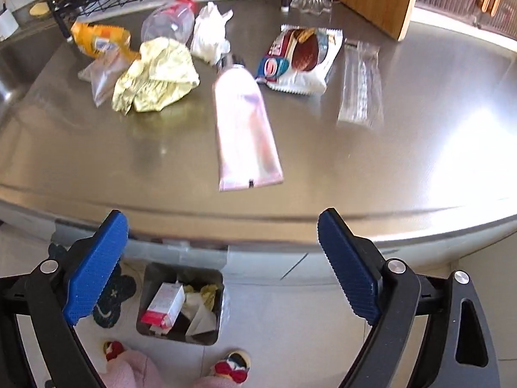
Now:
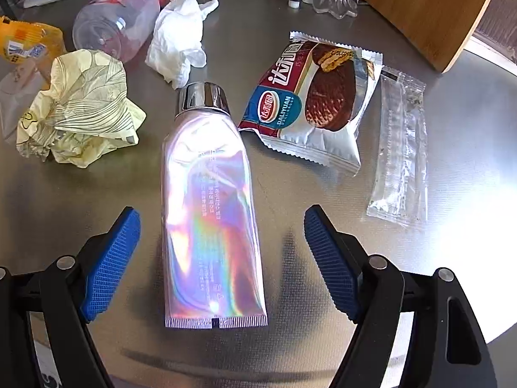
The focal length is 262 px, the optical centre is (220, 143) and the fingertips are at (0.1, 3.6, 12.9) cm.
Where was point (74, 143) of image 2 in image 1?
[154, 93]
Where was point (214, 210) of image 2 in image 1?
[244, 120]
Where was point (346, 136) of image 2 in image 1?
[316, 74]
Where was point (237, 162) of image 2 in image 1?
[255, 94]
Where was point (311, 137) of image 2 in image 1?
[296, 78]
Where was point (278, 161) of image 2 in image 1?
[279, 96]
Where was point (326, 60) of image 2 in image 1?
[301, 36]
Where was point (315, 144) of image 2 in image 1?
[299, 82]
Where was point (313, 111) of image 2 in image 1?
[296, 64]
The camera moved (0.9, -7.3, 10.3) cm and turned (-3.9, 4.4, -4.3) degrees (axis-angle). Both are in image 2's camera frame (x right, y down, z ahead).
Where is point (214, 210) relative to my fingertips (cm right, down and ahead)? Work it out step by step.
Match in image 1: (244, 120)
Lens distortion: small
With the camera's turn undone = (244, 120) rotated by (3.9, -4.4, 4.3) degrees = (226, 103)
Parallax in y = 103 - 210 = -107 px
Pixels from centre = 103 - 143 = -40 px
Depth = (focal length * move down - pixels from centre * move ahead) / parallax = (262 * (-7.3) - (-40) * 10.3) / (-107) = (-1912.6 - (-412)) / (-107) = -1500.6 / (-107) = 14.0 cm
Right of the camera = (x - centre x) * depth / focal length = (214 - 220) * 14.0 / 262 = -0.3 cm
Down from the camera = (y - centre y) * depth / focal length = (210 - 143) * 14.0 / 262 = 3.6 cm
From the fingertips = (right, down, depth) - fingertips = (-0.3, 3.6, 14.0) - (0.1, 3.6, 12.9) = (-0.4, 0.0, 1.1) cm
Between the fingers? maybe
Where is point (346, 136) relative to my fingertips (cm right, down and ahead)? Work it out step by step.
Match in image 1: (316, 74)
Lens distortion: too large to triangulate
Depth: about 13.6 cm
Right of the camera: about 7.1 cm
Down from the camera: about -0.4 cm
From the fingertips = (right, down, depth) - fingertips = (7.1, -0.4, 13.6) - (0.1, 3.6, 12.9) = (7.0, -4.0, 0.7) cm
Between the fingers? no
